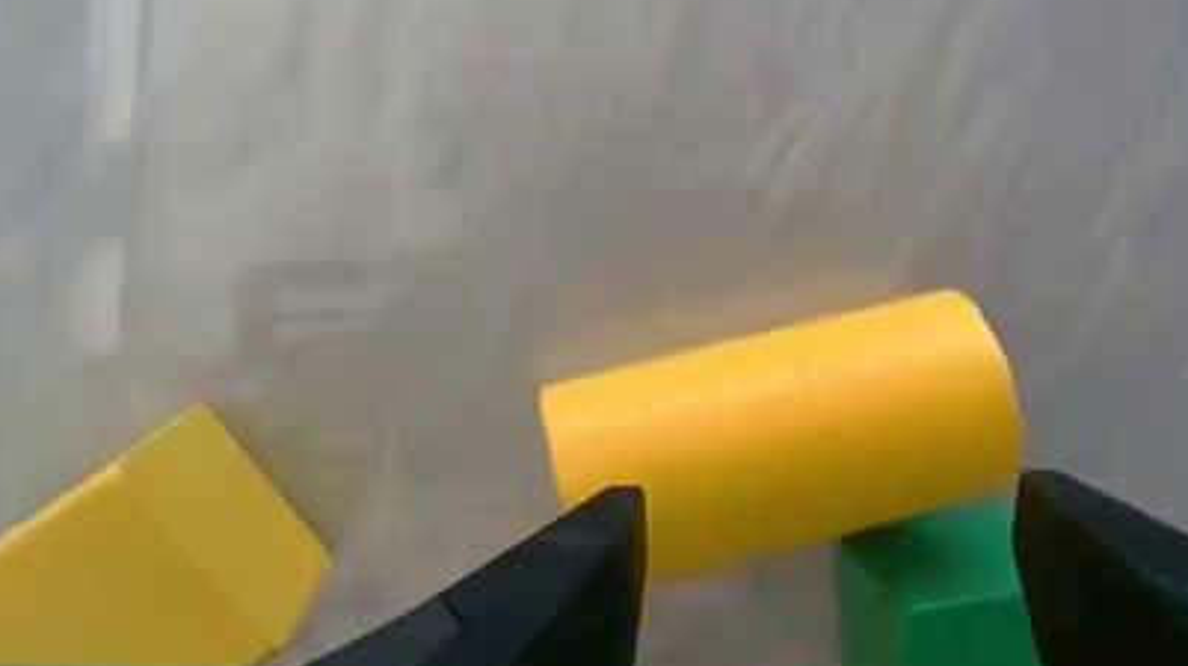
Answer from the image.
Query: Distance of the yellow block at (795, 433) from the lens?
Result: Depth: 12.2 cm.
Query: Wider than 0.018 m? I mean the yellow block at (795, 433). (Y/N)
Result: Y
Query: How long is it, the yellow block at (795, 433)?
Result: close to 6.0 cm
